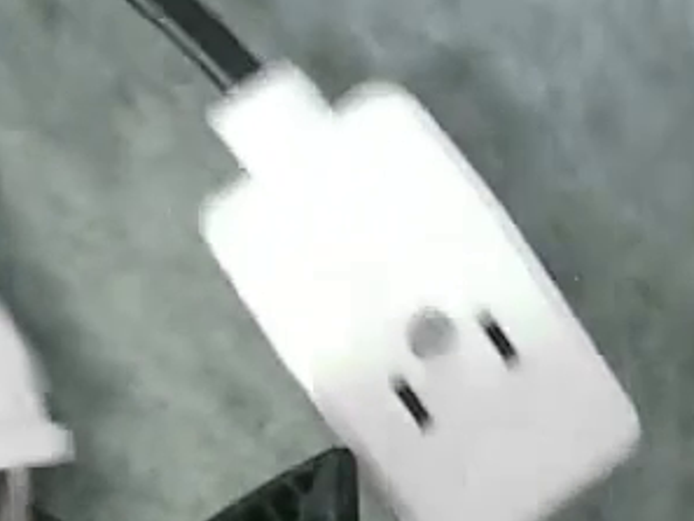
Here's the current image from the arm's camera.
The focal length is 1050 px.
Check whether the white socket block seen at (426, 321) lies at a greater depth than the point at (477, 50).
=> No.
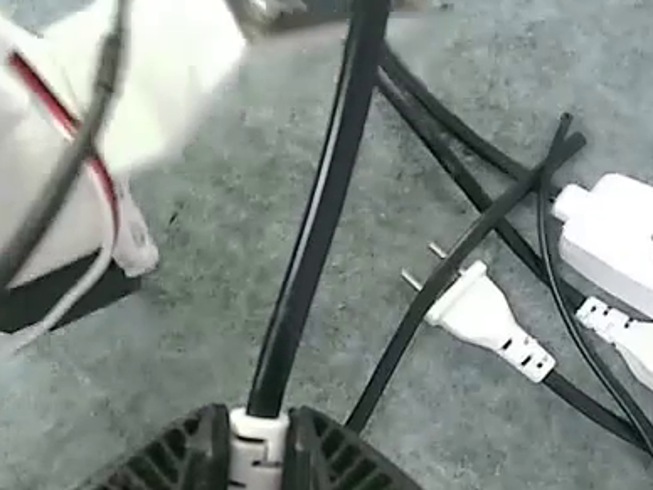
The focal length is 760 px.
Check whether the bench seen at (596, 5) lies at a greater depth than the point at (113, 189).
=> Yes.
